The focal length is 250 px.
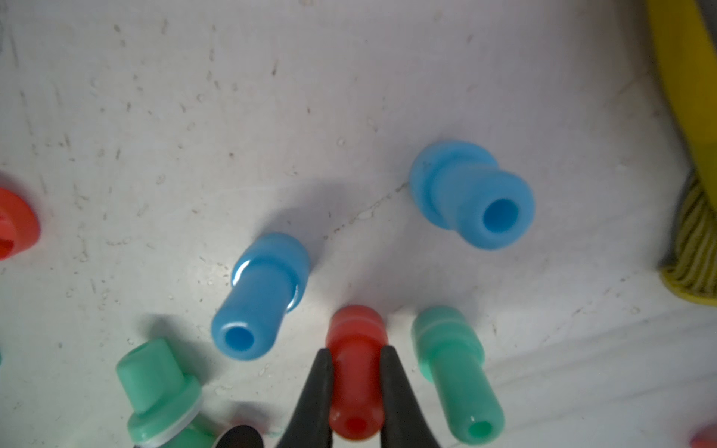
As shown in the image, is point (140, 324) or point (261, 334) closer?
point (261, 334)

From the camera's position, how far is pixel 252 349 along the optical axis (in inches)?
2.77

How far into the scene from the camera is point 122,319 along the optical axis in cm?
11.2

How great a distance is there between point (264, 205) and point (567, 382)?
161 mm

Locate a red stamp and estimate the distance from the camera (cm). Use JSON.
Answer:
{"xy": [355, 329], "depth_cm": 9.8}

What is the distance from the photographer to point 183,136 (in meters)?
0.086

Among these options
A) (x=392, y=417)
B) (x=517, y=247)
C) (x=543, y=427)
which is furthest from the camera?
(x=543, y=427)

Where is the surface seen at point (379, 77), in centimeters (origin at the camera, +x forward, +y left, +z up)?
(8.0, -0.8, 4.2)

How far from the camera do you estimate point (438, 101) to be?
3.23 inches

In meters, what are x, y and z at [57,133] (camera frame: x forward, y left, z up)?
(0.086, 0.102, 0.027)

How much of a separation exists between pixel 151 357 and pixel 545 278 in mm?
167

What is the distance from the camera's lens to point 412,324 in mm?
112

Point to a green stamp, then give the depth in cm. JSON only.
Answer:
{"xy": [453, 368], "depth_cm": 8.8}

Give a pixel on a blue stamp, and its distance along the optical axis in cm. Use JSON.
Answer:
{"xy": [264, 294], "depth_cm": 7.4}

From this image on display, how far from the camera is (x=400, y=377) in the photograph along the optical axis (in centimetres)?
7.7

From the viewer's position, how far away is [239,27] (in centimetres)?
7.6

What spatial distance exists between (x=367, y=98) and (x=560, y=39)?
0.199 ft

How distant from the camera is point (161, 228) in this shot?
0.097 m

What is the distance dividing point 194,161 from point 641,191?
6.37 inches

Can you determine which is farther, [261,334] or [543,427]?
[543,427]
